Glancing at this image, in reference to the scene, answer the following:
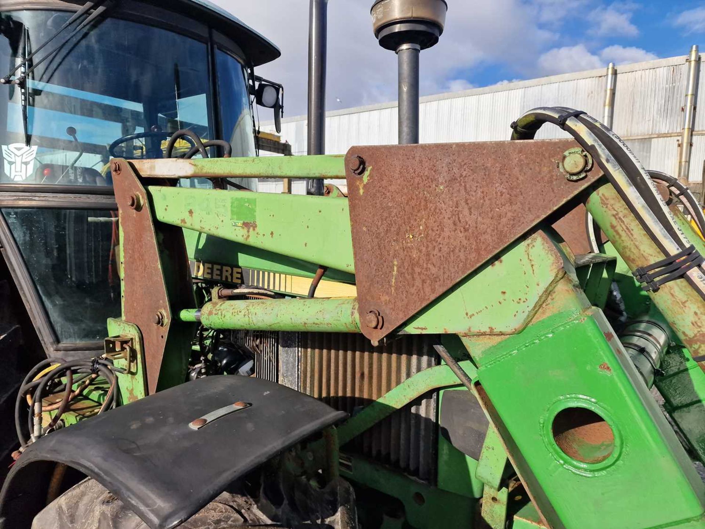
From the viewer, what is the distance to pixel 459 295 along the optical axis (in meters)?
1.18

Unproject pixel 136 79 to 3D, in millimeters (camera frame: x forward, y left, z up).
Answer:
(2271, 977, 834)

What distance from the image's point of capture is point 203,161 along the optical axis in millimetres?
1662

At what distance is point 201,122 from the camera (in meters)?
2.55

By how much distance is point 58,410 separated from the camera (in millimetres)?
1961

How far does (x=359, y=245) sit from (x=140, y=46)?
166 centimetres

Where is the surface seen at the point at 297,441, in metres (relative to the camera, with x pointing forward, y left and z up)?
(1.20, 0.13, -0.42)

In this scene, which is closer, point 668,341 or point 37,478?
point 37,478

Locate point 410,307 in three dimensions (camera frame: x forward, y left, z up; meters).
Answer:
(1.23, -0.14, -0.10)

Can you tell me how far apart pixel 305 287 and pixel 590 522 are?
1.15m

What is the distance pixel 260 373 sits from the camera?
2.02 m

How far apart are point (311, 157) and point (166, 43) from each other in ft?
4.38

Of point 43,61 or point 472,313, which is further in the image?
point 43,61

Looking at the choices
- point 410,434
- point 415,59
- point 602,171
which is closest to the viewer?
point 602,171

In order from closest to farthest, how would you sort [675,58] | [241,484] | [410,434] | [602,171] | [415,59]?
[602,171] → [241,484] → [410,434] → [415,59] → [675,58]

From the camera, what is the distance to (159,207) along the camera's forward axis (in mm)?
1786

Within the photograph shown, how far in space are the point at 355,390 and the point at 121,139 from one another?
1575 millimetres

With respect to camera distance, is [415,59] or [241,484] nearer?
[241,484]

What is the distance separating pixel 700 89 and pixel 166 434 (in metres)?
17.1

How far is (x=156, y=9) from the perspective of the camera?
229 centimetres

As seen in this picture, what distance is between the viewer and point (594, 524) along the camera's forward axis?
3.42 ft

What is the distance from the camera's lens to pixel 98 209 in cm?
225

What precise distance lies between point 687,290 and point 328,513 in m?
0.97
